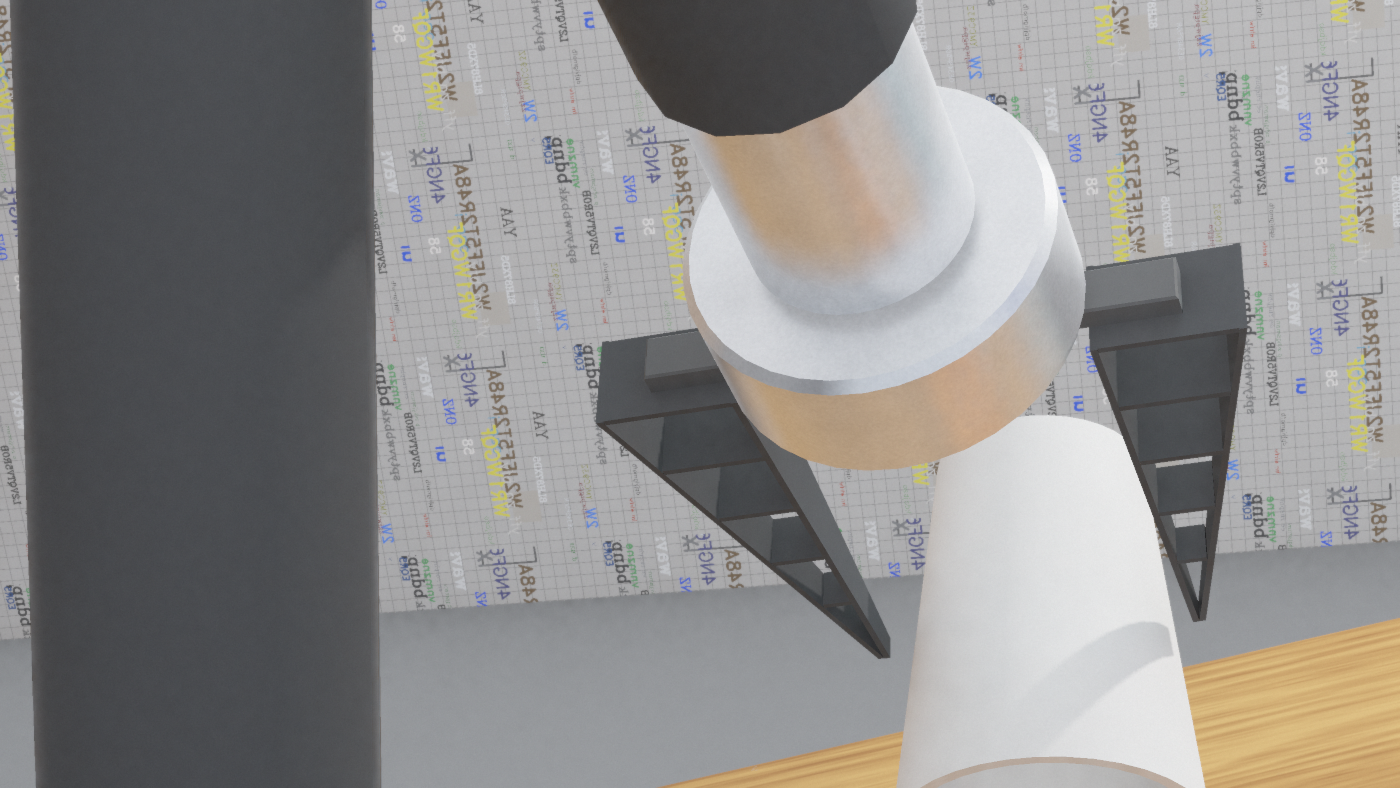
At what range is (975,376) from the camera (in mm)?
520

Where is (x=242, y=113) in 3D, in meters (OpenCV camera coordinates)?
(-0.065, -0.040, 0.388)

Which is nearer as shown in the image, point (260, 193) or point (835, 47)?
point (260, 193)

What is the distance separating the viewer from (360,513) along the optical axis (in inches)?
16.29

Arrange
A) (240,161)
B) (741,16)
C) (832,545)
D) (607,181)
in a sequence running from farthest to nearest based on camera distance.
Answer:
(607,181) > (832,545) > (741,16) > (240,161)

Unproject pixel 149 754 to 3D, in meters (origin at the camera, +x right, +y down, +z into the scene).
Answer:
(-0.080, 0.053, 0.402)

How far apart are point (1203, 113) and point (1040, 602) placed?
261.0cm

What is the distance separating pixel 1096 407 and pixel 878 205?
284.9cm

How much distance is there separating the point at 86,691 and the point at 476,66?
9.432ft

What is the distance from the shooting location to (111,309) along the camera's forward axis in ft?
1.29

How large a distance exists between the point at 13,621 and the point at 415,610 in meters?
0.53

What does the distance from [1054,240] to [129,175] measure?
0.657 feet

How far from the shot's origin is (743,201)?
50.1 cm

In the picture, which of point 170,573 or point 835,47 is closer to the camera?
point 170,573

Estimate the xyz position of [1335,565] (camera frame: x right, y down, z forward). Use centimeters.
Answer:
(76.0, 20.5, 329.1)

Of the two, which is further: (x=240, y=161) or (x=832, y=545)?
(x=832, y=545)

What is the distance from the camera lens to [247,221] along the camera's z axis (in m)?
0.39

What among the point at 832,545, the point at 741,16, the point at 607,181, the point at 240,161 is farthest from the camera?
the point at 607,181

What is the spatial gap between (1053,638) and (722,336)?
0.459ft

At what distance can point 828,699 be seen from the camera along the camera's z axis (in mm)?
3130

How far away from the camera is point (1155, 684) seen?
630mm

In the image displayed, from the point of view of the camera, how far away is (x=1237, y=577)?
3.29 meters

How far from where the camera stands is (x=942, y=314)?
51.8cm
